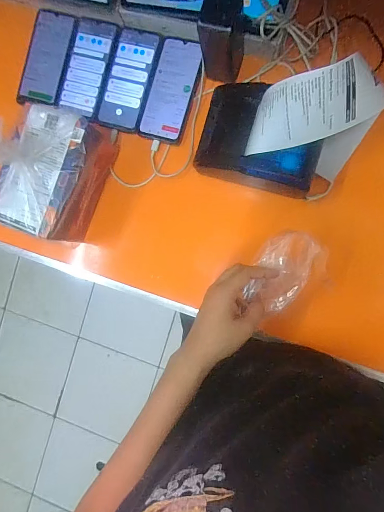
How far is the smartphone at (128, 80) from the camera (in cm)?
52.4
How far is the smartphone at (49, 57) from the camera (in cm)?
53.5
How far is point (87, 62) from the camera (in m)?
0.525
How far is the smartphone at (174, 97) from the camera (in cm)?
51.2
